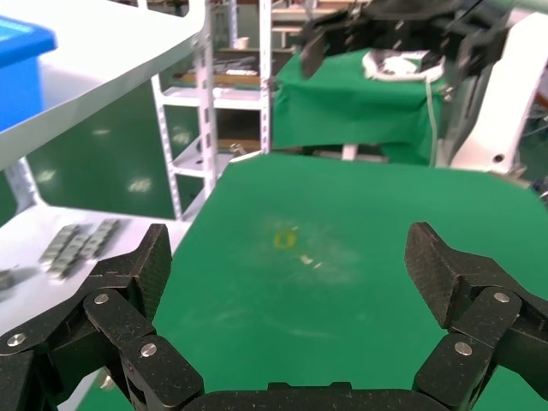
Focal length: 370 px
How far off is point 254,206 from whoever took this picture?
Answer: 63.7 cm, roughly.
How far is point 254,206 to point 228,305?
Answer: ~21.3 cm
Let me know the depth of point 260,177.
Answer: It's about 71.4 cm away.
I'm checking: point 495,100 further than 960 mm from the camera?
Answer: yes
